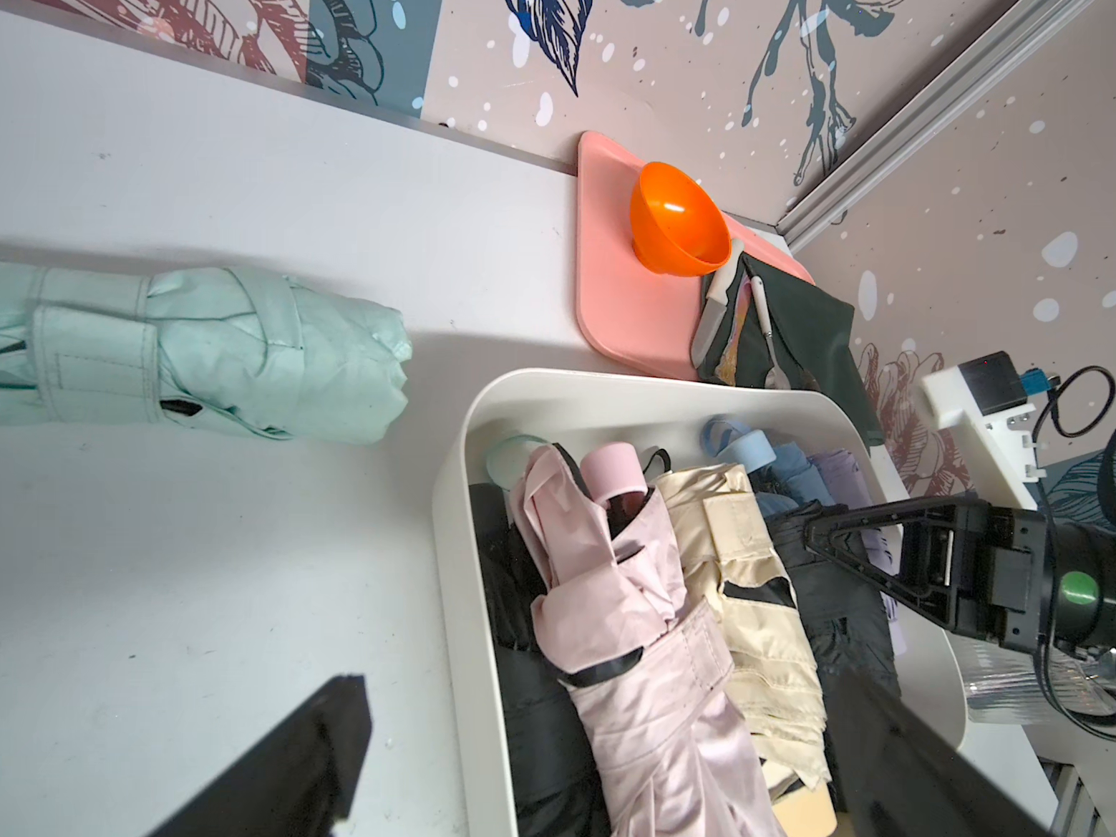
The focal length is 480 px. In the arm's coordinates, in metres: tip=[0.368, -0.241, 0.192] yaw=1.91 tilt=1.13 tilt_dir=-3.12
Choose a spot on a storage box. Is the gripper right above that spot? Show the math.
Storage box: pixel (583, 409)
Spot straight below the gripper: (388, 722)
Gap right in the image ≈ 0.072 m
Gap up in the image ≈ 0.162 m
Image right, in the arm's axes = (cos(yaw), sin(yaw)) = (cos(1.91), sin(1.91)) = (-0.333, 0.943)
Image up, in the arm's axes = (-sin(yaw), cos(yaw)) = (-0.943, -0.333)
Move = gap right * image right + gap up * image up = 0.072 * (-0.333, 0.943) + 0.162 * (-0.943, -0.333) = (-0.177, 0.014) m
New position = tip + move = (0.368, -0.241) + (-0.177, 0.014) = (0.191, -0.227) m
Length of the move = sqrt((-0.177)^2 + 0.014^2) = 0.178 m
Lined up (within 0.02 m)? 0.178 >= 0.02, so no
